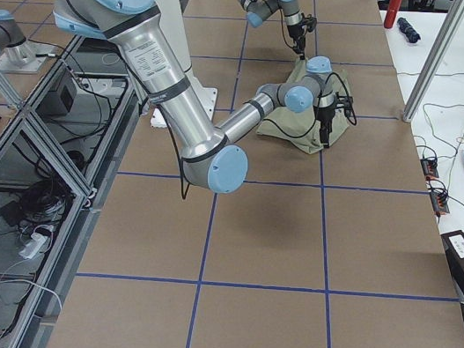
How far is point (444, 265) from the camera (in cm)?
105.9
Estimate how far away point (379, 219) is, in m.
1.16
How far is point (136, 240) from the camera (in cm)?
111.1
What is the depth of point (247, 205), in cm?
119.0
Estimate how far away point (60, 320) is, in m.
0.96
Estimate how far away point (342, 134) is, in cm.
140.3
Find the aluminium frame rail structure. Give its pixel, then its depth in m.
(47, 157), 1.764 m
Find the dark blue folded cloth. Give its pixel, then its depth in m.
(408, 30), 2.028 m
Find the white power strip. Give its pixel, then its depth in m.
(32, 248), 1.857 m
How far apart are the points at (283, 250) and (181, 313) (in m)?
0.37
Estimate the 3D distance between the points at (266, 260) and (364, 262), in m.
0.32
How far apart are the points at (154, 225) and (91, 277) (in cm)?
25.1
